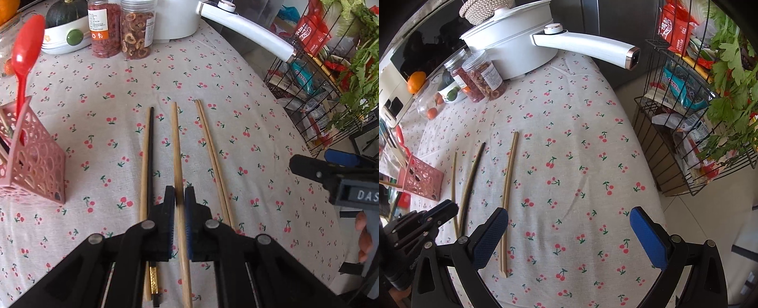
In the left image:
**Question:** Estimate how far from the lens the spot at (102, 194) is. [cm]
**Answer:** 16.2 centimeters.

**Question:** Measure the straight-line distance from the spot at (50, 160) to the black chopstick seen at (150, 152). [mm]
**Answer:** 115 millimeters.

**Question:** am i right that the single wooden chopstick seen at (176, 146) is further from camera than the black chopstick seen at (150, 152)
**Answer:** Nope.

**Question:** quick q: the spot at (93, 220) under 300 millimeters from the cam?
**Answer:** Yep.

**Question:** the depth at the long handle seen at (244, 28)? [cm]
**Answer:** 23.9 centimeters.

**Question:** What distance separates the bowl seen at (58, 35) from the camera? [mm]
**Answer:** 174 millimeters.

